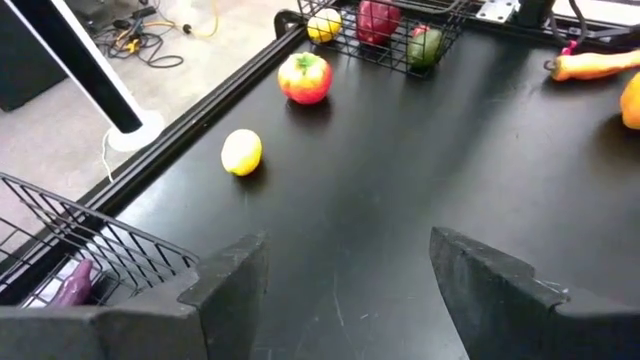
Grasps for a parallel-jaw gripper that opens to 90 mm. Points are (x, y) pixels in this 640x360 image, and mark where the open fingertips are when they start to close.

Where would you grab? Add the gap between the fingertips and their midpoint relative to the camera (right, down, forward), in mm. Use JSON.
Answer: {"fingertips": [[404, 44], [446, 54]], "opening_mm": 74, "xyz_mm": [171, -223, 538]}

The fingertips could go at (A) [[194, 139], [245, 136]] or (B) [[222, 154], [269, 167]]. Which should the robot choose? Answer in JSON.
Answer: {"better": "B", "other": "misses"}

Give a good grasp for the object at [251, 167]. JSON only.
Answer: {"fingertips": [[218, 155], [274, 165]]}

